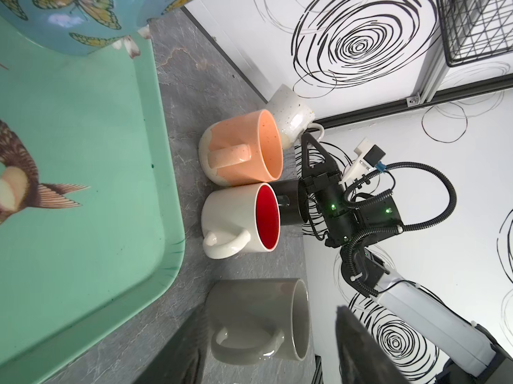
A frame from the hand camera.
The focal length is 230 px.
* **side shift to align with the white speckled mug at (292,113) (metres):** right by 0.040
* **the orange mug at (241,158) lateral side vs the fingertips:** left
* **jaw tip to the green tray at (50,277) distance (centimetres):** 15.3
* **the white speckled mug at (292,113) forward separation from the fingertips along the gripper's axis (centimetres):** 35.8
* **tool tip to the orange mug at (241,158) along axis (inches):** 6.8
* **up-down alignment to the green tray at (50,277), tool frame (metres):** down by 0.031
